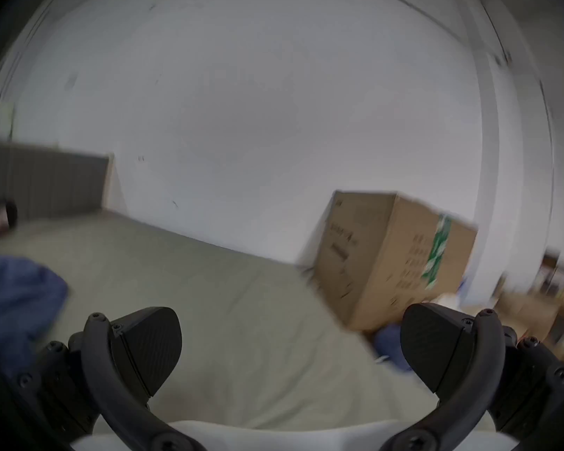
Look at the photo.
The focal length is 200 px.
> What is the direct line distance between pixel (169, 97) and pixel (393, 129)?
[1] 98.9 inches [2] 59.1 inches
2
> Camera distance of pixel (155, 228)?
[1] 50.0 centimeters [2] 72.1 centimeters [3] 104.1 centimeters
3
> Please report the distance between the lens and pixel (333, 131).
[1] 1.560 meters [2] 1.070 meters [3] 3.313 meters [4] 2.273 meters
2
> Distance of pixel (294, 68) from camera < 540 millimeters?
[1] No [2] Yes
1
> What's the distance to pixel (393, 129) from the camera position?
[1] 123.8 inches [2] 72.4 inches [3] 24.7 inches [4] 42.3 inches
4
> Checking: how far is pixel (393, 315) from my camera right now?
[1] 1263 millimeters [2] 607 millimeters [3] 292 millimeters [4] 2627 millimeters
2
